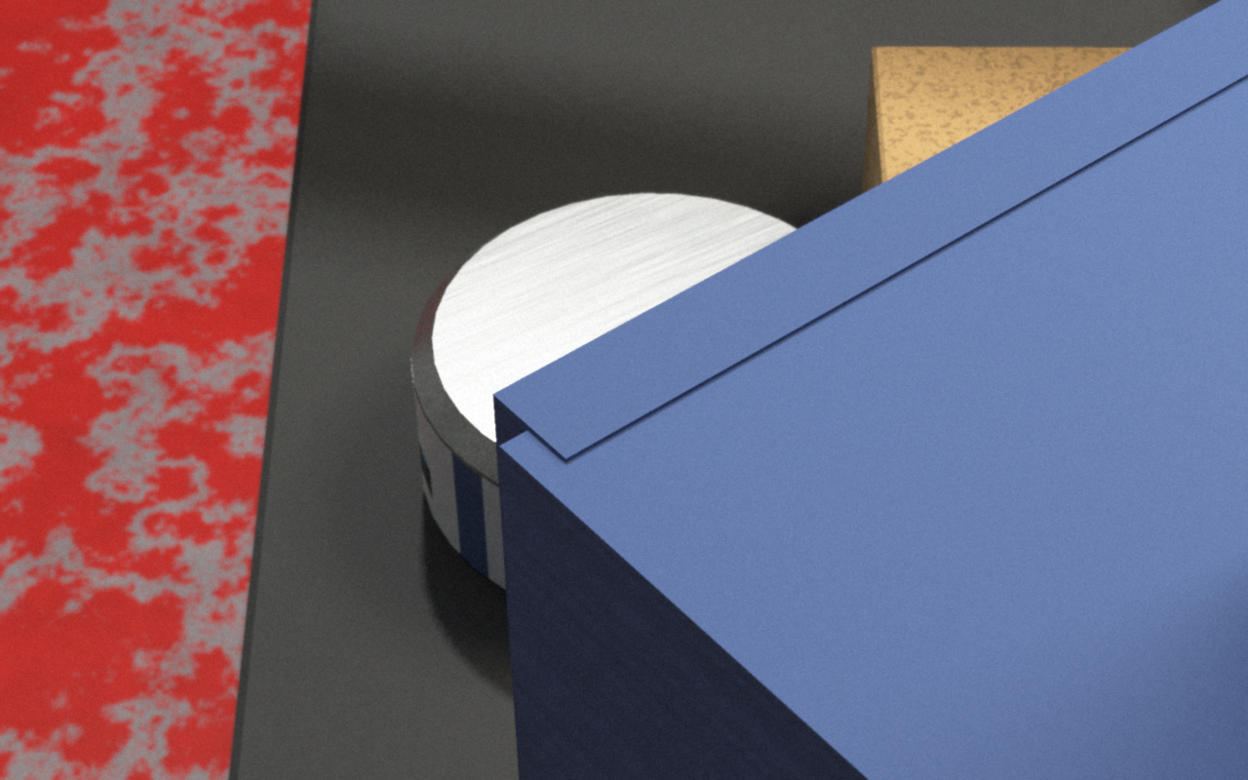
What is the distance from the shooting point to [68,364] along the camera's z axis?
1814 mm

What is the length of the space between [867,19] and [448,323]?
17.2 centimetres

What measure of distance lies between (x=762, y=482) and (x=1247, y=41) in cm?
9.0

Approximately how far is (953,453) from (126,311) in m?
1.673

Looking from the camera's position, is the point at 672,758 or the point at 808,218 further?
the point at 808,218

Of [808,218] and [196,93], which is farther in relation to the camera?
[196,93]

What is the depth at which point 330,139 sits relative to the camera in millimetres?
538

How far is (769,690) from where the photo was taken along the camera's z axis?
8.38 inches

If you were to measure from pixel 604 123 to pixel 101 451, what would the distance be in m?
1.263

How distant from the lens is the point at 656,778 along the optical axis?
240 mm

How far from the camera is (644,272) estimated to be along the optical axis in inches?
17.63

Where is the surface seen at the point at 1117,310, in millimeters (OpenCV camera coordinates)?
(49, -8, 248)

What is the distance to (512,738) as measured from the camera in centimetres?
41.6

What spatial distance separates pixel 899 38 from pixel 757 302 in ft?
1.065

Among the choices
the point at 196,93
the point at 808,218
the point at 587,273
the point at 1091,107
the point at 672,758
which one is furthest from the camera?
the point at 196,93

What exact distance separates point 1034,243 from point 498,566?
7.50 inches

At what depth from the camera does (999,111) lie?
47.0 centimetres

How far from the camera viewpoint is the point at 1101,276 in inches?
9.93

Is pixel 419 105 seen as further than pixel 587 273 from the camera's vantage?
Yes

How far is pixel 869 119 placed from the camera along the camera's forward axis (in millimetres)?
492

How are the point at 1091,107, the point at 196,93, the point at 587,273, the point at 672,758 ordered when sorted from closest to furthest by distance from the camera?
the point at 672,758 < the point at 1091,107 < the point at 587,273 < the point at 196,93

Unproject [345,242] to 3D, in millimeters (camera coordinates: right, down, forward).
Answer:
(-57, -30, 512)

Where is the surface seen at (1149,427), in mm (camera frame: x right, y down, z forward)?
(50, 4, 236)
